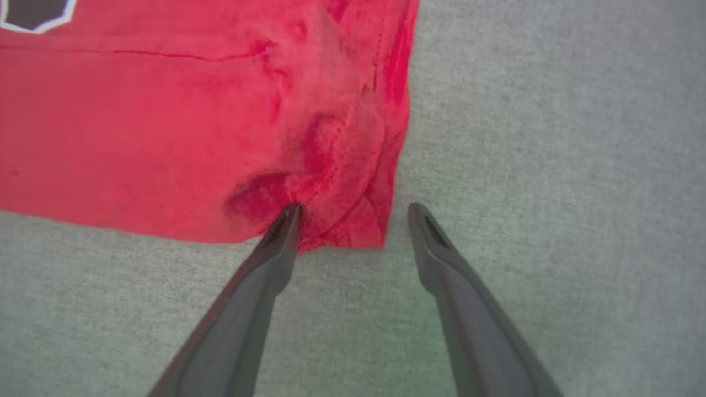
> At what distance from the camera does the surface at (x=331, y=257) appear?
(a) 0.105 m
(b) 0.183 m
a
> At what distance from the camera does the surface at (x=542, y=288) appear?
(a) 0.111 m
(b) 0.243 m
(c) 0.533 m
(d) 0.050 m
a
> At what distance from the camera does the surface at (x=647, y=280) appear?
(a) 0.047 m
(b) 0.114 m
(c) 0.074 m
b
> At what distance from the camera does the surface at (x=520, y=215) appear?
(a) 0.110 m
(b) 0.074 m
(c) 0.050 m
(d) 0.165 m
a
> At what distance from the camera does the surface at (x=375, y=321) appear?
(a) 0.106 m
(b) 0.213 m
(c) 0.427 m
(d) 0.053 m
a
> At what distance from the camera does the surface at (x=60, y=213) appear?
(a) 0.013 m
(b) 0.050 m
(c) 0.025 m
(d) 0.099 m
d
